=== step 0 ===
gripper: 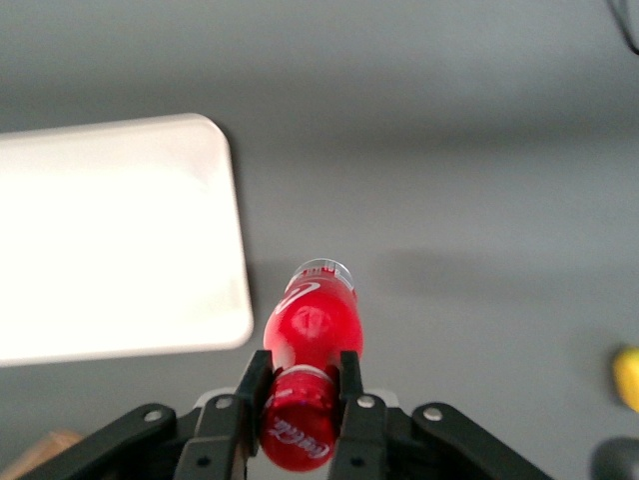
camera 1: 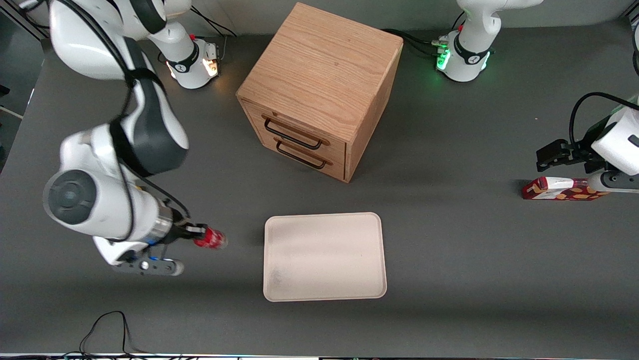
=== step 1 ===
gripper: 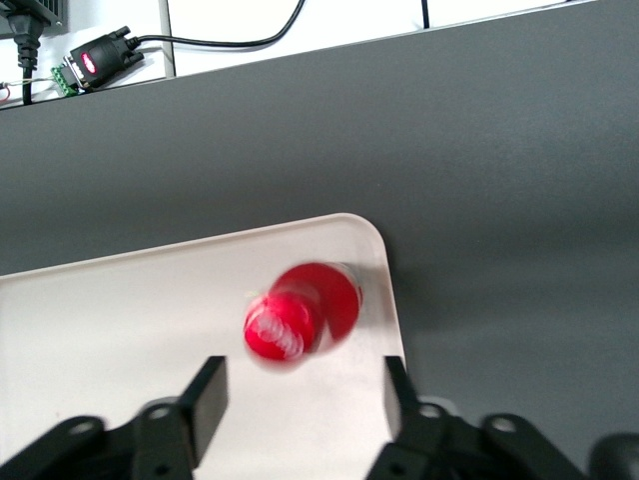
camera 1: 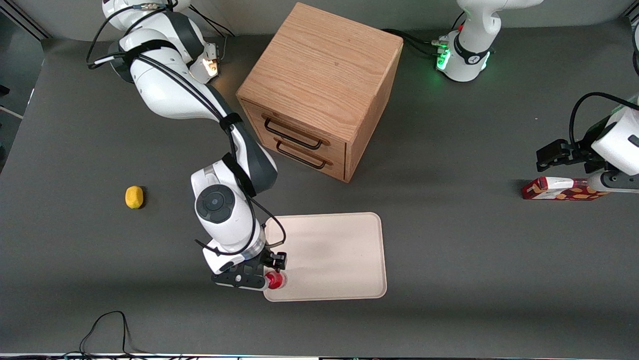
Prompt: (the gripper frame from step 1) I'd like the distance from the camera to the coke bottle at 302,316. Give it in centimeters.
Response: 13.9 centimetres

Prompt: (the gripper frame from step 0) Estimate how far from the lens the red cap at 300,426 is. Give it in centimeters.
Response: 12.2 centimetres

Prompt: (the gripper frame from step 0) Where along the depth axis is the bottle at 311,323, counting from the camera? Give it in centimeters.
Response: 17.2 centimetres

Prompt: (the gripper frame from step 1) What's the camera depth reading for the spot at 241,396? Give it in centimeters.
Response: 31.9 centimetres

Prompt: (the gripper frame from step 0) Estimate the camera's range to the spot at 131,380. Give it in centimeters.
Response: 48.3 centimetres

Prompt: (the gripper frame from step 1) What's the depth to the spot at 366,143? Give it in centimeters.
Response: 32.5 centimetres

